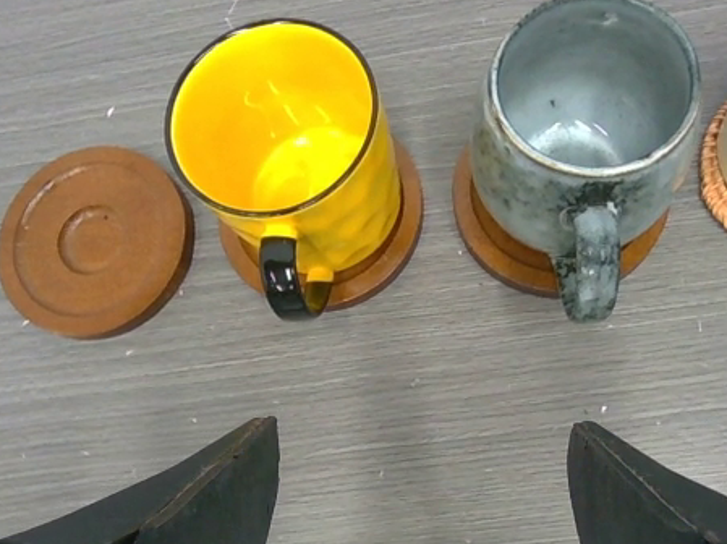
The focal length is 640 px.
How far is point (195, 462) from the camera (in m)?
0.113
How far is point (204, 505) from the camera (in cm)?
10.1
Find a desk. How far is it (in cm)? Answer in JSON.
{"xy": [439, 384], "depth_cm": 32.0}
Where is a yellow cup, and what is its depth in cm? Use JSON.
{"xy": [285, 141], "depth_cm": 32.9}
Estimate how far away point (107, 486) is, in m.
0.327
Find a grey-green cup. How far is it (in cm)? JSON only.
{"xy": [585, 117], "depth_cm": 31.4}
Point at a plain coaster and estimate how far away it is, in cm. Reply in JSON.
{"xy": [94, 243], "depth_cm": 34.9}
